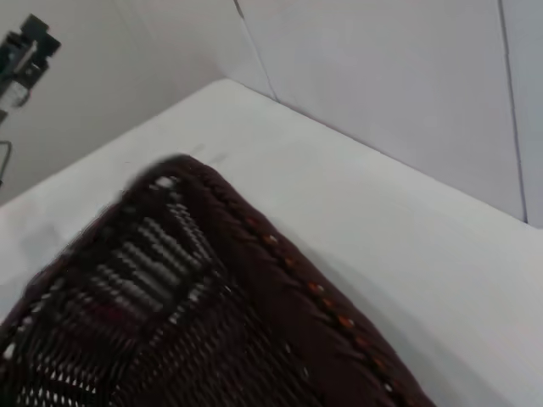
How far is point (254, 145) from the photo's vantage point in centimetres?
61.9

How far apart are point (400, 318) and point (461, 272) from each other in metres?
0.055

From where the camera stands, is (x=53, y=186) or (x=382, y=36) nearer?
(x=382, y=36)

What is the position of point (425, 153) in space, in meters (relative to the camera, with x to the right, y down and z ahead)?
(0.125, -0.044, 0.434)

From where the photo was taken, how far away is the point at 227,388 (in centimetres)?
36.0

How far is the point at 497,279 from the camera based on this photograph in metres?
0.354

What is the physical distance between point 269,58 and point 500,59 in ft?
1.129

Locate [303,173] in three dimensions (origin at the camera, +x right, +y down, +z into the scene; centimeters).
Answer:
(2.7, -3.3, 53.6)

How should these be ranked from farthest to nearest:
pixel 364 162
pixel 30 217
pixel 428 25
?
pixel 30 217 → pixel 364 162 → pixel 428 25

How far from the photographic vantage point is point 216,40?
2.380ft

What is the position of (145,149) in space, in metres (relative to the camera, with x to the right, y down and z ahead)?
(-0.187, -0.078, 0.731)

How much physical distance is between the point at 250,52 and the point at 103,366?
41.0cm

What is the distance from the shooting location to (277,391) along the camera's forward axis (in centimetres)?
34.3

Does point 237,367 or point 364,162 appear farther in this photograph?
point 364,162

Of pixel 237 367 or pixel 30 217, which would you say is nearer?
pixel 237 367

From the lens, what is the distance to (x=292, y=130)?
2.009 feet

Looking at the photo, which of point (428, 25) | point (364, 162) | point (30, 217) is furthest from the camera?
point (30, 217)

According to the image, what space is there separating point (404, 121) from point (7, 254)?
1.639 ft

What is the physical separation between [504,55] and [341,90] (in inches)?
8.33

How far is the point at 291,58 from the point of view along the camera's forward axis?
0.549m

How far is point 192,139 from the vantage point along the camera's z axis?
2.284 ft

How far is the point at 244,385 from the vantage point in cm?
35.7

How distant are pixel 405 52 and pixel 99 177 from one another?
0.485 m
